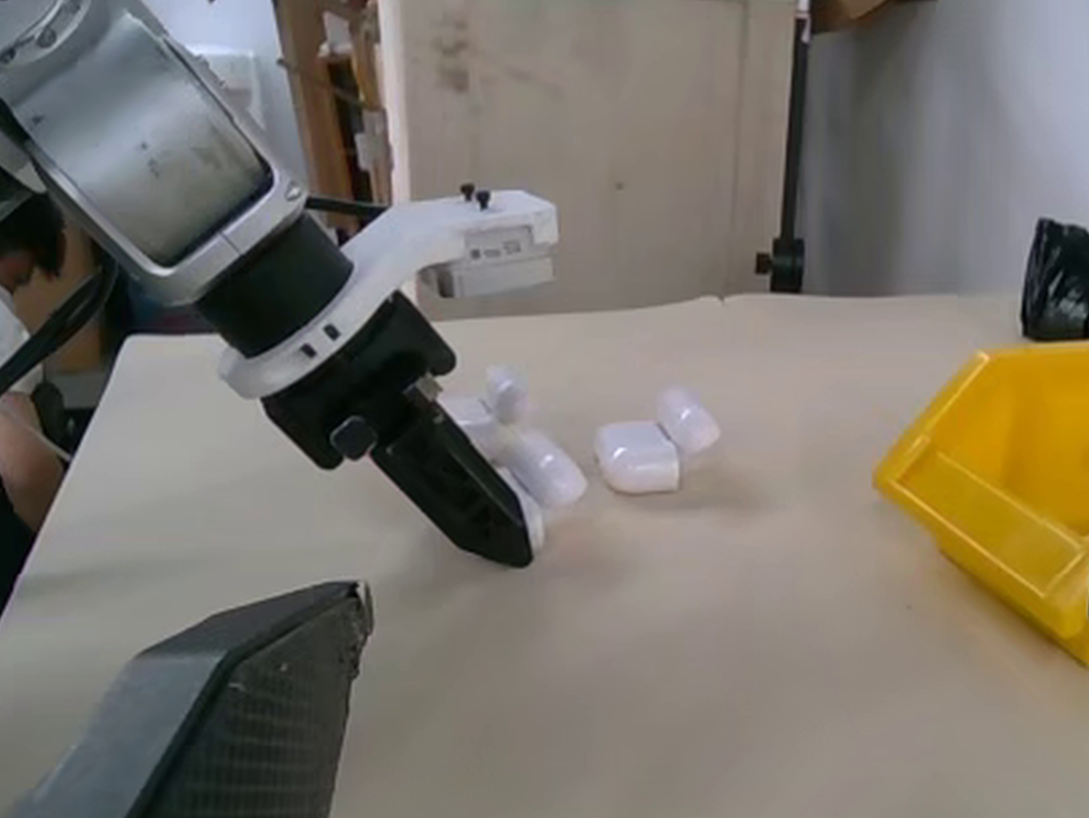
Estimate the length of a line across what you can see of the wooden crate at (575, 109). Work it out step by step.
Real size ≈ 39.7 cm
Edges: (384, 109), (787, 109)
Size in pixels = 787 − 384 = 403 px
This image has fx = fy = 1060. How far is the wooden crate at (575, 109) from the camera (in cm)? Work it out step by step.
Distance = focal length × real size ÷ size in pixels = 1060 × 39.7 ÷ 403 = 104.4 cm
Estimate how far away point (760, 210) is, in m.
1.11
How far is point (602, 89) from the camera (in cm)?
100.7
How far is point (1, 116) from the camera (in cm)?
28.1
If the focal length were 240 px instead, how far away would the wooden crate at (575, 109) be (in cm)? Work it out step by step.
Distance = focal length × real size ÷ size in pixels = 240 × 39.7 ÷ 403 = 23.6 cm
